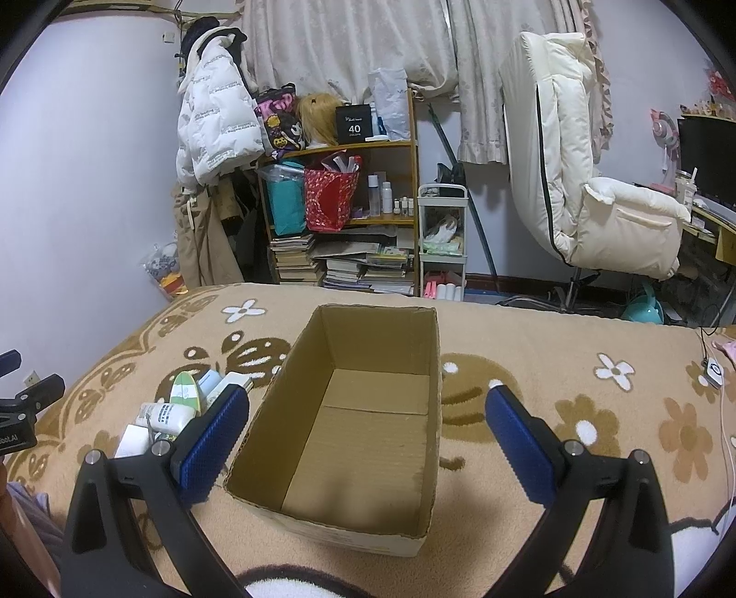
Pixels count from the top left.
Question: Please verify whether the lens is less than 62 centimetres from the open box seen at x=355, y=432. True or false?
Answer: true

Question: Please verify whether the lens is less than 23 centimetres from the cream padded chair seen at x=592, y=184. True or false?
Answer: false

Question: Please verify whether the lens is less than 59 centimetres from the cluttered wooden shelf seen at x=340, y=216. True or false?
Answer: false

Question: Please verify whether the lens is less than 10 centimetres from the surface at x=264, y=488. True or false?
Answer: false

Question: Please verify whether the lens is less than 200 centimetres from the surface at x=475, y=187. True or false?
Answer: true

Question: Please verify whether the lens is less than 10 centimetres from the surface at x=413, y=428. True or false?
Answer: false

